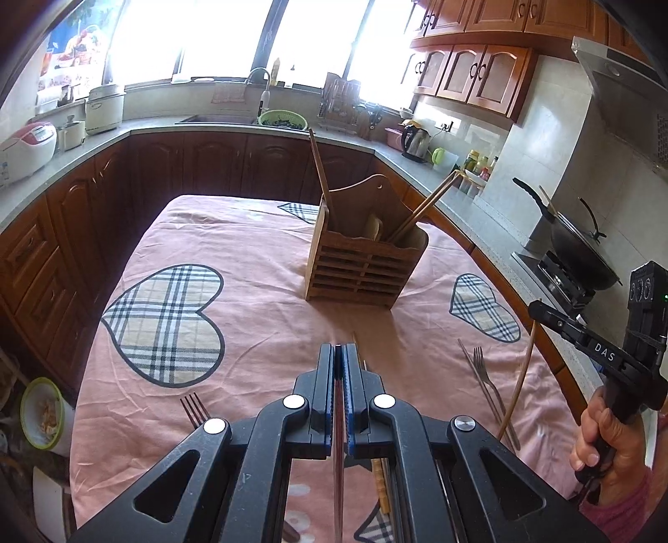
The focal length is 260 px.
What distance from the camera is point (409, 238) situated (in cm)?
41.0

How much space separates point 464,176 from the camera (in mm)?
1171

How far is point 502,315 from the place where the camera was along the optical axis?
0.541m

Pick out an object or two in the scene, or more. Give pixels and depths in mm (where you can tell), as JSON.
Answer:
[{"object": "wok", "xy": [580, 255]}, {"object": "wooden stick", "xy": [319, 166]}, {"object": "pink cloth", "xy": [250, 250], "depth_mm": 472}, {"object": "dark reddish chopstick", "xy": [337, 451]}, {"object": "slatted wooden utensil holder", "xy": [363, 267], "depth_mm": 391}]

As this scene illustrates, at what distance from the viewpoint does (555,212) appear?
70.4 cm

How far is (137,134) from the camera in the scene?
949mm

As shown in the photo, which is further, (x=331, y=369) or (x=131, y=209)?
(x=131, y=209)

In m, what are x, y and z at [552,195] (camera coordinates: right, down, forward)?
(0.855, -0.360, 0.720)

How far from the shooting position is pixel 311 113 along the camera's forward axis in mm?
1484

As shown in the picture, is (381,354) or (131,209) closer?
(381,354)

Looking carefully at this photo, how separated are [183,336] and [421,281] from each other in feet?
1.530

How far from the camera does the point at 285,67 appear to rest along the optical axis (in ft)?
4.038

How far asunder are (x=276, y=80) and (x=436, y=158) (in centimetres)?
111.7

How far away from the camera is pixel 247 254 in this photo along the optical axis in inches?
18.25

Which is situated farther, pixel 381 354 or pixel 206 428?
pixel 381 354

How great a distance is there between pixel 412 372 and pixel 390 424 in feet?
1.054

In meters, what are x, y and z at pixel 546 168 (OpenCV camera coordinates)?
(0.853, -0.477, 0.721)

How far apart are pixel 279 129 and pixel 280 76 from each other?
0.486m
